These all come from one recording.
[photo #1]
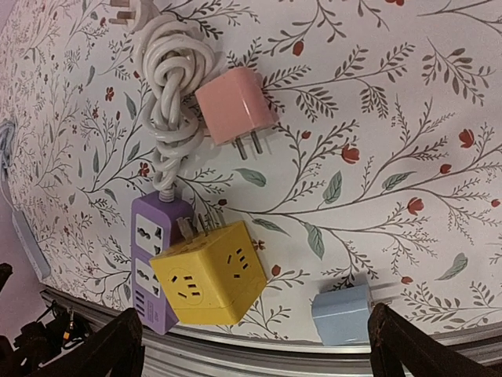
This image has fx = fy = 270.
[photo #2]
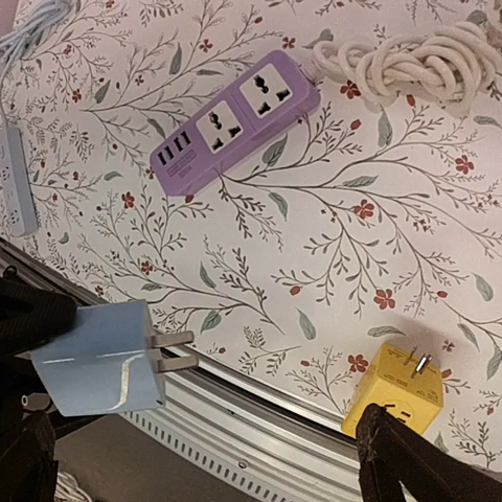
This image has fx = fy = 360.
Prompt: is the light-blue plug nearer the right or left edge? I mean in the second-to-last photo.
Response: Right.

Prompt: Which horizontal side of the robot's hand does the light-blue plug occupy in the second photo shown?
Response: Left.

